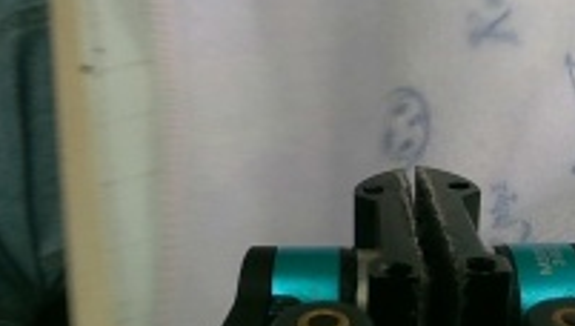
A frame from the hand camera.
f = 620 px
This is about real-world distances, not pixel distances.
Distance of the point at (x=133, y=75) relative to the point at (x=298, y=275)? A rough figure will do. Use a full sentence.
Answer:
Measured in 3D, the distance from the point at (x=298, y=275) to the point at (x=133, y=75) is 12 centimeters.
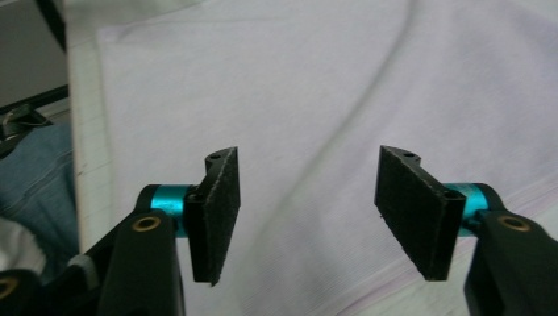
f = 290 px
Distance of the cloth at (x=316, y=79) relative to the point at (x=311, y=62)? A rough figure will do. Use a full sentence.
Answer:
Measured in 3D, the distance from the point at (x=311, y=62) to the cloth at (x=316, y=79) is 2 centimeters.
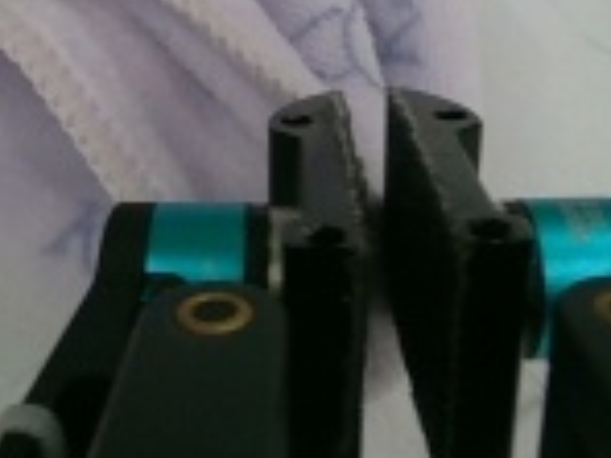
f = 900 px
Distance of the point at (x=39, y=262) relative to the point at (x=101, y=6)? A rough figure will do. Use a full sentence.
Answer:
Measured in 3D, the distance from the point at (x=101, y=6) to the point at (x=39, y=262) is 5 centimeters.
